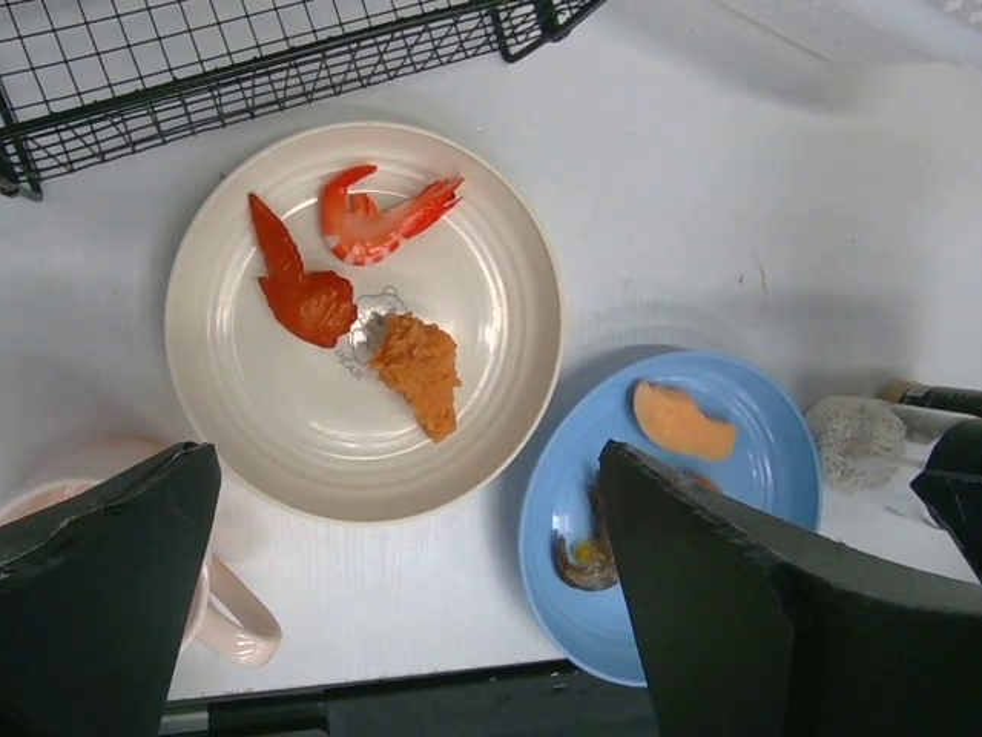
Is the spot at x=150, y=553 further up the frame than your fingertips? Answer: No.
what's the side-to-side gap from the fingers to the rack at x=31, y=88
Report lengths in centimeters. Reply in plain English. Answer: The left/right gap between the gripper fingers and the rack at x=31, y=88 measures 17.5 centimeters to the left.
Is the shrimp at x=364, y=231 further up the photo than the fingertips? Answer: Yes.
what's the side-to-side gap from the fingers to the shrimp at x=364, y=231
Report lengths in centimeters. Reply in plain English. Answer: The left/right gap between the gripper fingers and the shrimp at x=364, y=231 measures 2.4 centimeters to the left.
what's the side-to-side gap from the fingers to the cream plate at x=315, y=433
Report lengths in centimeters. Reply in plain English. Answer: The left/right gap between the gripper fingers and the cream plate at x=315, y=433 measures 5.0 centimeters to the left.
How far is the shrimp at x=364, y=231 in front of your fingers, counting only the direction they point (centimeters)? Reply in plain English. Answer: The fingertips would draw even with the shrimp at x=364, y=231 after a forward move of 18.7 centimeters.
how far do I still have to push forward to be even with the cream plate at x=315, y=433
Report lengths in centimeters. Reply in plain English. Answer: The axial distance from the jaws to the cream plate at x=315, y=433 is 11.8 centimeters.
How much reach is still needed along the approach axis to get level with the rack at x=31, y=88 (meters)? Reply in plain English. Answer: The gripper's remaining advance to be level with the rack at x=31, y=88 is 0.213 meters.
